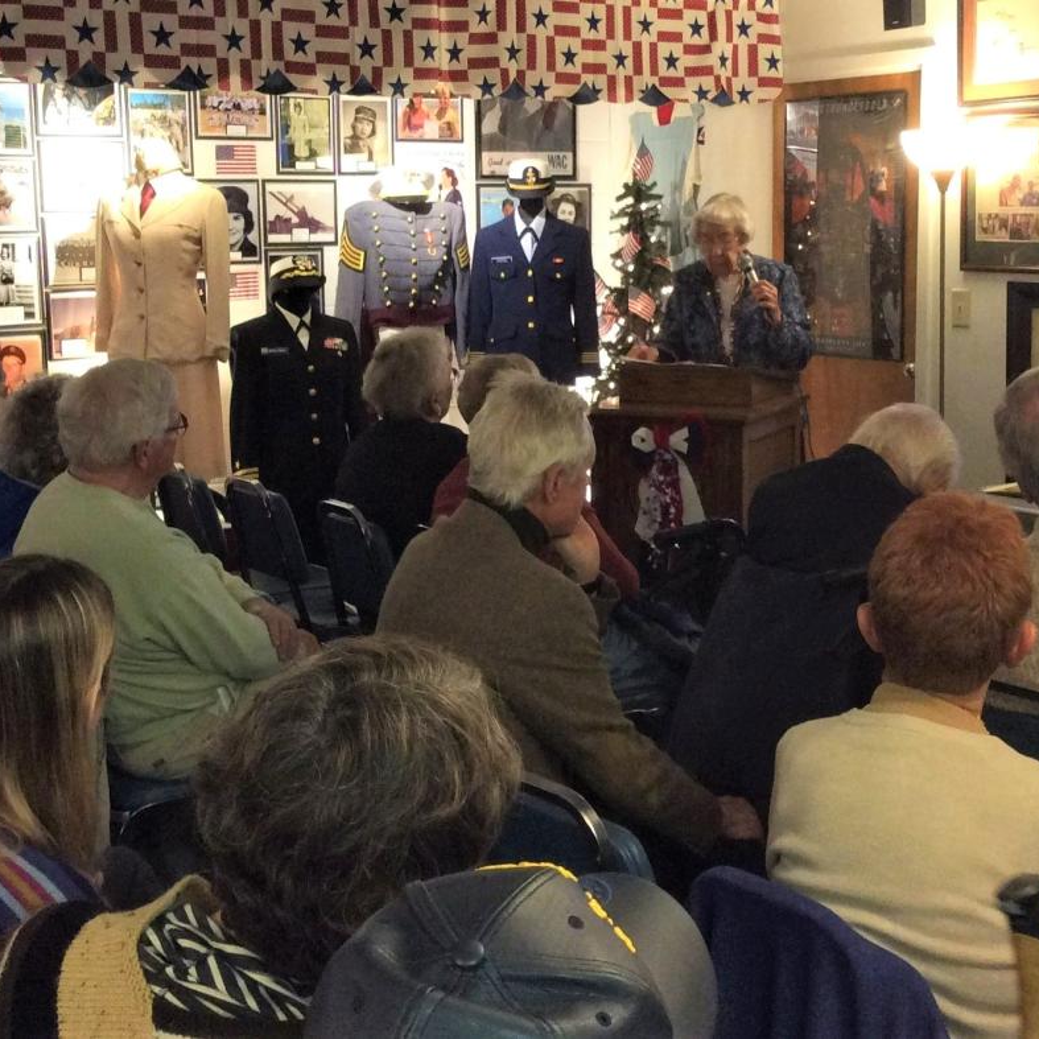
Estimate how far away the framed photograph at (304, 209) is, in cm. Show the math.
Endpoints: (262, 212), (338, 212)
Real size ≈ 33.7 cm
Size in pixels = 338 − 262 = 76 px
Focal length ≈ 1600 px
Distance from the camera = focal length × real size ÷ size in pixels = 1600 × 33.7 ÷ 76 = 709.5 cm
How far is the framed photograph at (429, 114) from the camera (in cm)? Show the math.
Endpoints: (395, 115), (463, 115)
Real size ≈ 31.5 cm
Size in pixels = 463 − 395 = 68 px
Distance from the camera = focal length × real size ÷ size in pixels = 1600 × 31.5 ÷ 68 = 741.2 cm
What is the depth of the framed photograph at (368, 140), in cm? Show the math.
Endpoints: (366, 97), (365, 174)
Real size ≈ 35.1 cm
Size in pixels = √((366 − 365)² + (174 − 97)²) = 77 px
Distance from the camera = focal length × real size ÷ size in pixels = 1600 × 35.1 ÷ 77 = 729.4 cm
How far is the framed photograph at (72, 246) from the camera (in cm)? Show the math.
Endpoints: (69, 213), (69, 288)
Real size ≈ 30.0 cm
Size in pixels = 288 − 213 = 75 px
Distance from the camera = focal length × real size ÷ size in pixels = 1600 × 30.0 ÷ 75 = 640.0 cm
